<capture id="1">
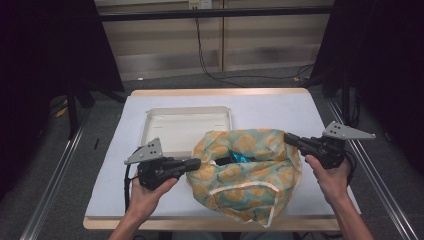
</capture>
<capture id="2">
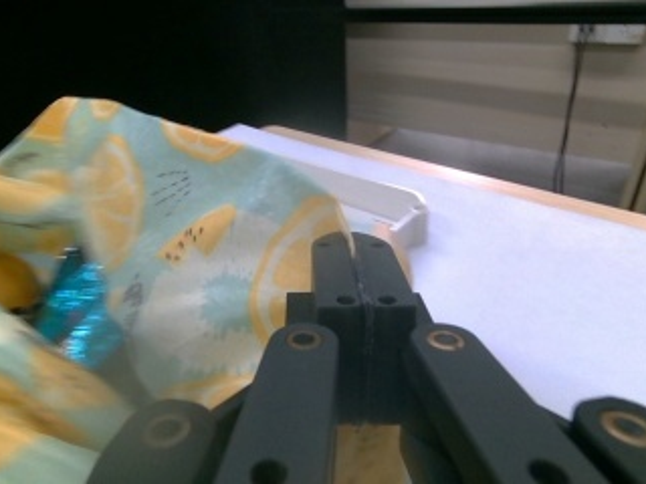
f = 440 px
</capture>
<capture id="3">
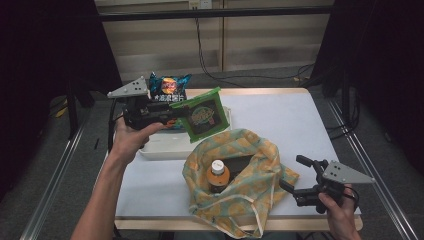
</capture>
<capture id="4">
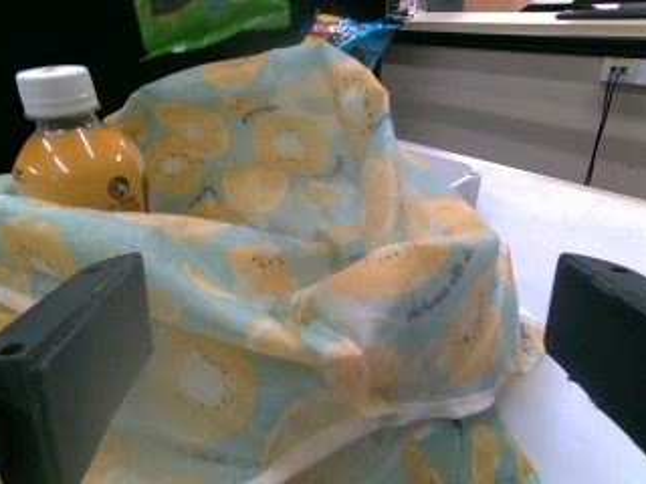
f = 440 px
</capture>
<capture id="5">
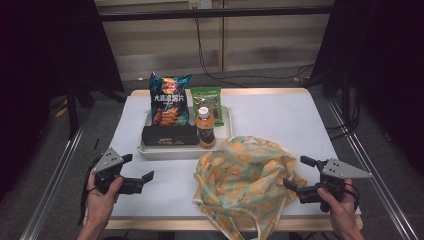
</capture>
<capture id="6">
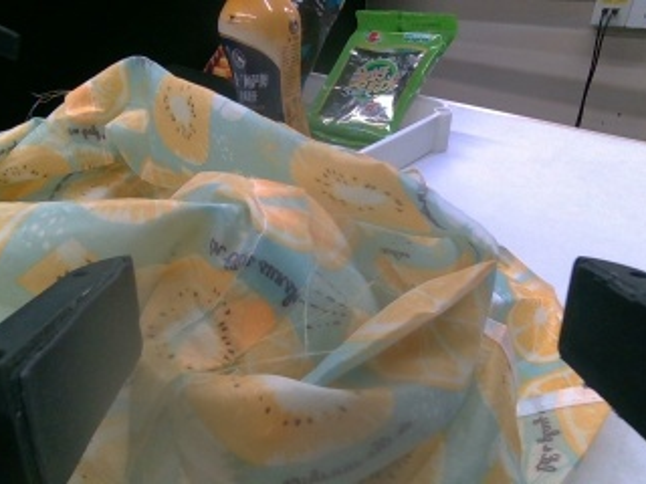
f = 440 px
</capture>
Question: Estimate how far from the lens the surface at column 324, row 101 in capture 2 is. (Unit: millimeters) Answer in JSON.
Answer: {"answer_mm": 1505}

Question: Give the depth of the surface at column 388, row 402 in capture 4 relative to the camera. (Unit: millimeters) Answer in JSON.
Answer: {"answer_mm": 158}

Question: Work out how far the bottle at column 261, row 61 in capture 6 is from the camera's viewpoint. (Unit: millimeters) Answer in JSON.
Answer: {"answer_mm": 308}

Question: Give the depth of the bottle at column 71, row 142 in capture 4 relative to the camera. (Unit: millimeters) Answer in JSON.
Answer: {"answer_mm": 204}

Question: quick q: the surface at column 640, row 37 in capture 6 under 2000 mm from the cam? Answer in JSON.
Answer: {"answer": true}

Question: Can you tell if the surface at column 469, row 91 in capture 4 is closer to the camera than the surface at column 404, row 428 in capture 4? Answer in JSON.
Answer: {"answer": false}

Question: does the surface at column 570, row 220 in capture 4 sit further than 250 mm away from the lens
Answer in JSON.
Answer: {"answer": true}

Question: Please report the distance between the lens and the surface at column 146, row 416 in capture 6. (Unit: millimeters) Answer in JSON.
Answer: {"answer_mm": 88}

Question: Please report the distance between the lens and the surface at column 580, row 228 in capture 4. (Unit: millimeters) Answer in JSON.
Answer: {"answer_mm": 389}

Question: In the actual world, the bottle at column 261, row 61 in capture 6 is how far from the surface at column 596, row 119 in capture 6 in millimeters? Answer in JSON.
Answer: {"answer_mm": 1418}

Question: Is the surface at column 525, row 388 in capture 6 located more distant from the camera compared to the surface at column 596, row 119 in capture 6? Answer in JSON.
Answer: {"answer": false}

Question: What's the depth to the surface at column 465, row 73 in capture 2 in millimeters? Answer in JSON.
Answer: {"answer_mm": 1521}

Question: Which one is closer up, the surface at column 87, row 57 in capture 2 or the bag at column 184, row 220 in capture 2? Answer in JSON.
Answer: {"answer": "bag at column 184, row 220 in capture 2"}

